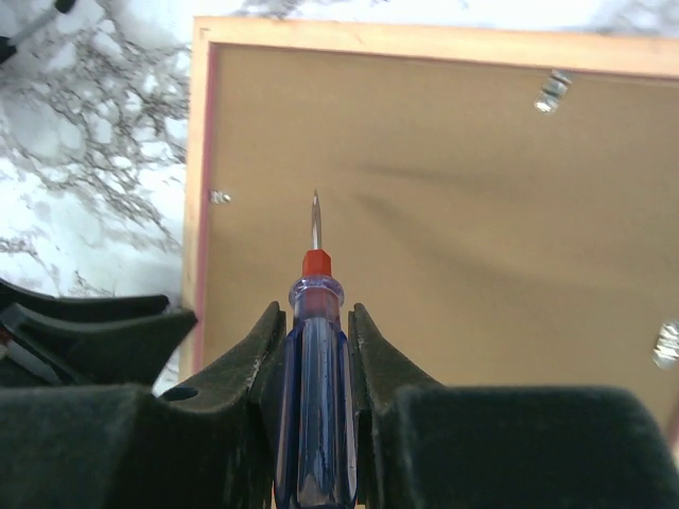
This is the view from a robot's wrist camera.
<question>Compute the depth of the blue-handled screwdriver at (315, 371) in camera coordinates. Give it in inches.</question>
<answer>The depth is 4.3 in.</answer>
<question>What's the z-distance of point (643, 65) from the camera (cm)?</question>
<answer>About 18.3 cm.</answer>
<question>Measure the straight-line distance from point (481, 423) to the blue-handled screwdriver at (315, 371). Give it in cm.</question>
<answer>Around 8.0 cm, point to point.</answer>
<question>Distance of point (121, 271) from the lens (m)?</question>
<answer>That's 0.377 m.</answer>
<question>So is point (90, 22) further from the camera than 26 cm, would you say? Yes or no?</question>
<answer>yes</answer>
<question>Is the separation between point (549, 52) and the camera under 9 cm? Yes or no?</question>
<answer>no</answer>
